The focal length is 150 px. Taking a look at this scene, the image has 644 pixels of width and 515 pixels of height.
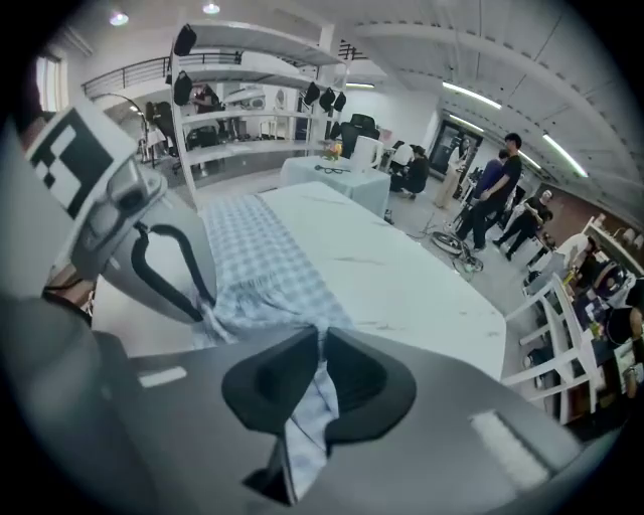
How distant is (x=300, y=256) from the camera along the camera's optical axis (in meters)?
0.263

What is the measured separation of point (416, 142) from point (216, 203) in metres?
5.767

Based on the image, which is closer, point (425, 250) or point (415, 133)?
point (425, 250)

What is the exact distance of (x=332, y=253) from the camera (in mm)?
282

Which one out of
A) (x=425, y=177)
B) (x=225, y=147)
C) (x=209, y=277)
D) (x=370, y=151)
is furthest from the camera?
(x=425, y=177)

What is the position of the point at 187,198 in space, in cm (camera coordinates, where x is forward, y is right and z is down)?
(148.0, -176.1, -69.1)

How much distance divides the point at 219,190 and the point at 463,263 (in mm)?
3142

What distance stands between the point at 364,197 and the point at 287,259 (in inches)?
33.39

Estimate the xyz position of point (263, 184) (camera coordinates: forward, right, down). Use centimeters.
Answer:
(177.6, -80.1, -87.8)

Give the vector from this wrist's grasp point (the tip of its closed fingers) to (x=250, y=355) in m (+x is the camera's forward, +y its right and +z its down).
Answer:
(-0.048, -0.028, -0.005)

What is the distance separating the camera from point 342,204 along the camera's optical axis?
422 millimetres

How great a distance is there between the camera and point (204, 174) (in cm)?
180.0

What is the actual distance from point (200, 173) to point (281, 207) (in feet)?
8.507

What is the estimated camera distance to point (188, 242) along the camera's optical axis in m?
0.106

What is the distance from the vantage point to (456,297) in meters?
0.245

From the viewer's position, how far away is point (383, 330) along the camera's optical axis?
0.192m

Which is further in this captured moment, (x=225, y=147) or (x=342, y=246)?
(x=225, y=147)

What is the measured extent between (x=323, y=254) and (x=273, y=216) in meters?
0.159

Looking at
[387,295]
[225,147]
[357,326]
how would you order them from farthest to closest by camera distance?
[225,147] > [387,295] > [357,326]

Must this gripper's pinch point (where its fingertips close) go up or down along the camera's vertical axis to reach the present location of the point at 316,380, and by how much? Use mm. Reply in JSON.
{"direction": "down", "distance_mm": 87}

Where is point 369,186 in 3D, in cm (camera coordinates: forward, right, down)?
(92.6, 29.1, -43.3)

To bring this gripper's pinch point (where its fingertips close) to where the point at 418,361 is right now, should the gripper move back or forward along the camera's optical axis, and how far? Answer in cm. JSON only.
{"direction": "back", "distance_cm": 5.3}

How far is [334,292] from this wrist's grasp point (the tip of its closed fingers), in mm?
123

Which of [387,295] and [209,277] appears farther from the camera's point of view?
[387,295]

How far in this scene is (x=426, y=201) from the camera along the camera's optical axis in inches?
110.34

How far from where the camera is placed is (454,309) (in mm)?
225

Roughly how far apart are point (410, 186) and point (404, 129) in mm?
3205
